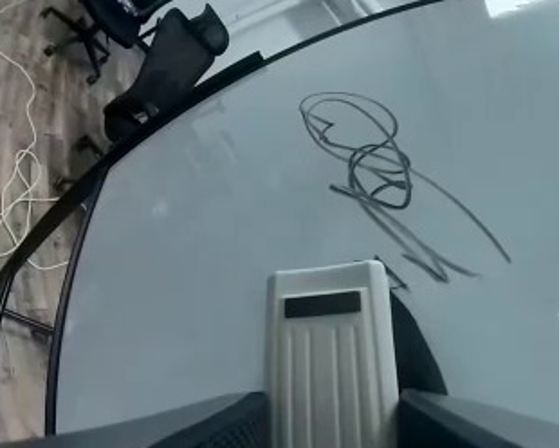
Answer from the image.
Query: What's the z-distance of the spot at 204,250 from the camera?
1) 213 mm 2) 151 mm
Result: 1
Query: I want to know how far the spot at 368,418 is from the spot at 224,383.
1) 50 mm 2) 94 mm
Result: 2
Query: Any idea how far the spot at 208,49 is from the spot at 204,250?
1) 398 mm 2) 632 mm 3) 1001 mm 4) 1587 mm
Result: 4
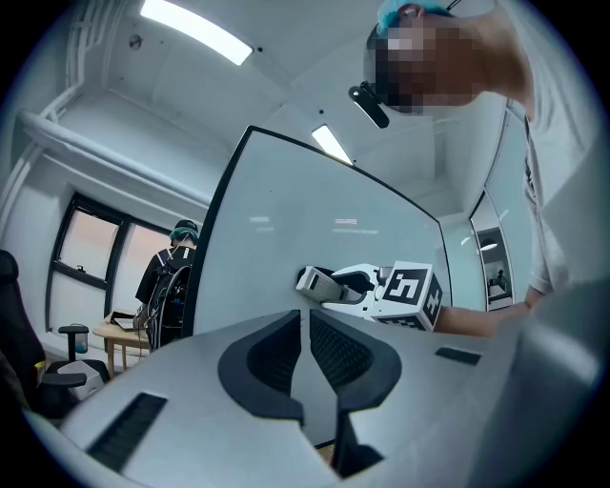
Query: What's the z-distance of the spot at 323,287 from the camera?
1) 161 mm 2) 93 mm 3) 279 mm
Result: 3
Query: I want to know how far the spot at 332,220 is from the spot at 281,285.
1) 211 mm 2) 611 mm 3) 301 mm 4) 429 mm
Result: 1
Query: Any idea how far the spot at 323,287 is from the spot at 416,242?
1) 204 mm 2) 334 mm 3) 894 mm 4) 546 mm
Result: 4
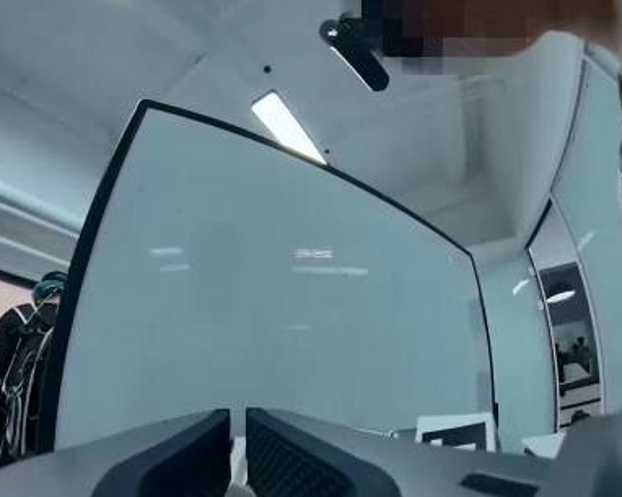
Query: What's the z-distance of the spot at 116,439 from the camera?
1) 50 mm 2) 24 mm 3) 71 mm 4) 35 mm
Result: 1
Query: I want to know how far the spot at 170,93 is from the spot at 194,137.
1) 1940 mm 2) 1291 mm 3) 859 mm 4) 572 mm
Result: 1
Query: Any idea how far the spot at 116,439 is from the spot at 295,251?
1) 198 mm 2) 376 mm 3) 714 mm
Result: 2
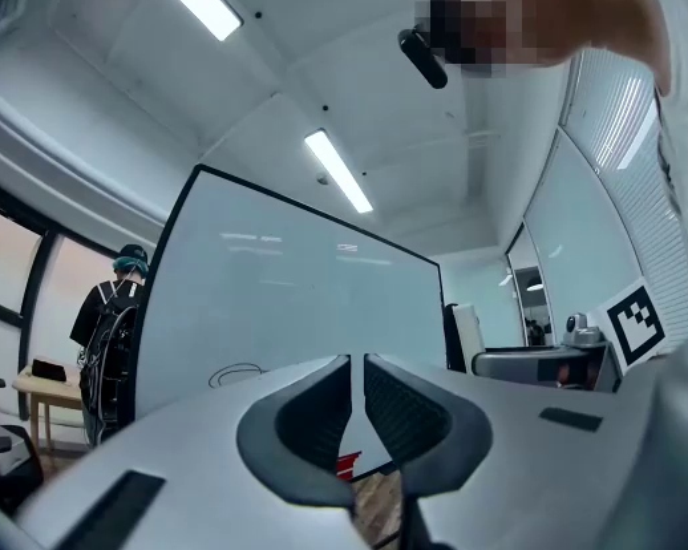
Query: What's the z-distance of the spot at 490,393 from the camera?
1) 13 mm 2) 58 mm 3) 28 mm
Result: 2
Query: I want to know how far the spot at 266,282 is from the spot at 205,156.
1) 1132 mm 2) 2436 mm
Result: 2
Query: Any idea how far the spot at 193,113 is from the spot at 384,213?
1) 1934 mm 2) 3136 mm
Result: 2
